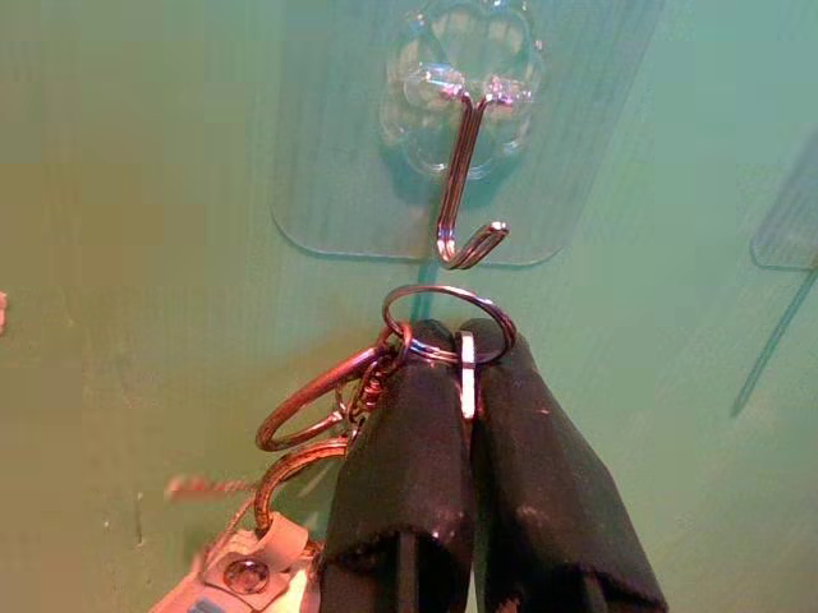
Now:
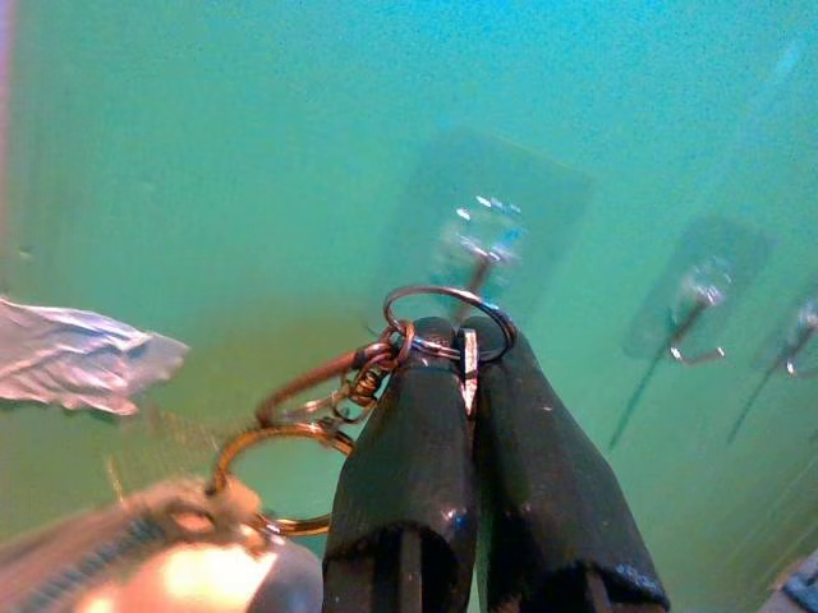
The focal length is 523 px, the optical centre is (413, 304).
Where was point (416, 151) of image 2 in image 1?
out of view
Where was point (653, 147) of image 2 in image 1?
out of view
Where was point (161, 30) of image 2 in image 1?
out of view
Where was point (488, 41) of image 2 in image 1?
out of view
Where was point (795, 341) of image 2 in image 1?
out of view
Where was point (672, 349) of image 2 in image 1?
out of view
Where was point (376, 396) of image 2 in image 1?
on the gripper
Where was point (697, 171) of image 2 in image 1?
out of view
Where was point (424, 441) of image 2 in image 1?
on the gripper
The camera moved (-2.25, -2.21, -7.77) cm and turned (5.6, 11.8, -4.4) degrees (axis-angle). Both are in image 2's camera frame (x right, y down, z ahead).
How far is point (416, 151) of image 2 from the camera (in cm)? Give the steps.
Same point in image 1: out of view, so can't triangulate
Depth by eye ≈ 12.8 cm
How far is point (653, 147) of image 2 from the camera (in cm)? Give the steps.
Same point in image 1: out of view, so can't triangulate
Depth by eye ≈ 15.6 cm
